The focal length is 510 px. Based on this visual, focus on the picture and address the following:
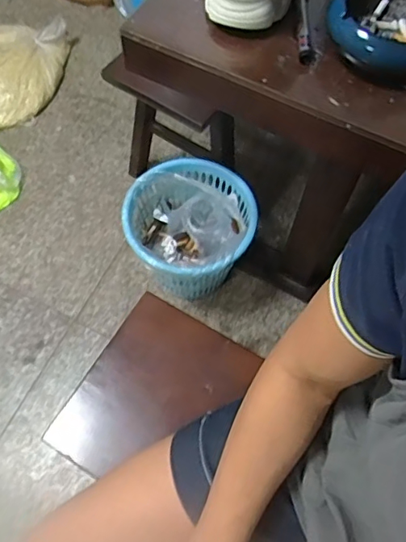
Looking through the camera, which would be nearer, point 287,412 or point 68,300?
point 287,412

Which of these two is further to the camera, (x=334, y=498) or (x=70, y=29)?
(x=70, y=29)

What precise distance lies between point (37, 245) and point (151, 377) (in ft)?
2.14

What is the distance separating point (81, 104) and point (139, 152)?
0.28 meters

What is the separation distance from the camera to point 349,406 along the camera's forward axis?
0.48m

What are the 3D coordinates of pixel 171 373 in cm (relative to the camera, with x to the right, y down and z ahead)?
(-4.2, 13.2, 68.6)

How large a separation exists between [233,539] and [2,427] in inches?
28.46

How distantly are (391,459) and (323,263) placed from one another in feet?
2.35

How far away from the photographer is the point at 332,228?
3.569ft

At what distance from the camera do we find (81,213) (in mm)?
1244

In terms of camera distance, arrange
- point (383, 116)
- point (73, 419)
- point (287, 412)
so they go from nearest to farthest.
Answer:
point (287, 412) → point (383, 116) → point (73, 419)

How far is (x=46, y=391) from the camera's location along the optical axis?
42.36 inches

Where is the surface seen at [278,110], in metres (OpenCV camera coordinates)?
(0.082, -0.177, 0.540)

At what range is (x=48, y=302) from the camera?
115.5cm

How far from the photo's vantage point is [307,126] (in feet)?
1.77

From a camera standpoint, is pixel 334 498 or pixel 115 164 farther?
pixel 115 164

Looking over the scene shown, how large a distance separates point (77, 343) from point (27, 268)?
22.7 centimetres

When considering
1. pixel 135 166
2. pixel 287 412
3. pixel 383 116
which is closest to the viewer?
pixel 287 412

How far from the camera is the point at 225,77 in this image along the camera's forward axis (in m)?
0.54

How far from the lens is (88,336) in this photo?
3.663ft

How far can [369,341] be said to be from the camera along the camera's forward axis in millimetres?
345

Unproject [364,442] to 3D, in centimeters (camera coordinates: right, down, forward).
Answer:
(13.9, 14.6, 45.7)

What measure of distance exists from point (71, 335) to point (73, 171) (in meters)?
0.44
